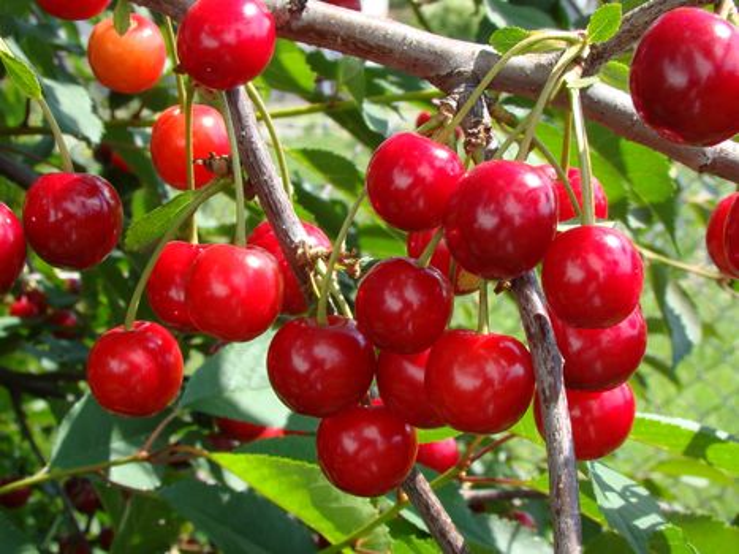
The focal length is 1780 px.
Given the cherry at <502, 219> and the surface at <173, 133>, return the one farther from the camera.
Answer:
I'd go with the surface at <173, 133>.
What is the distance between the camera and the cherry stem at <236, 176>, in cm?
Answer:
It's 32.8cm away.
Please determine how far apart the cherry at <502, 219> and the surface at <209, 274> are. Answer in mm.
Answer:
Just about 67mm.
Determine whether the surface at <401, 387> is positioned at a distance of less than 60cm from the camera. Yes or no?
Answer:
Yes
